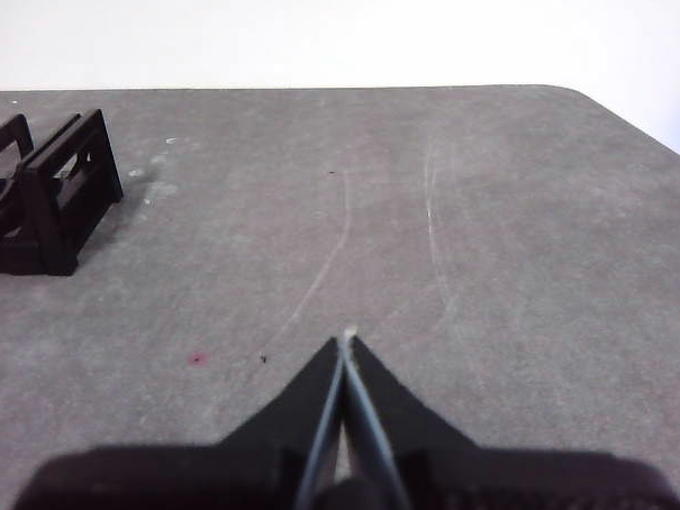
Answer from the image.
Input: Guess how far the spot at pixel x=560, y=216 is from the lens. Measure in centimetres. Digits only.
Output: 42.0
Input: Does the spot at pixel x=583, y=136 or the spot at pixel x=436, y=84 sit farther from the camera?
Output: spot at pixel x=436, y=84
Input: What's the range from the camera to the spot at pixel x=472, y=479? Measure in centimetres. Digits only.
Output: 5.4
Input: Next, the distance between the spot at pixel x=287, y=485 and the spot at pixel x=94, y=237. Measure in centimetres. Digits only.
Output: 37.4
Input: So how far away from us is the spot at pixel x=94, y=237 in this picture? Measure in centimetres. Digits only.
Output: 38.8
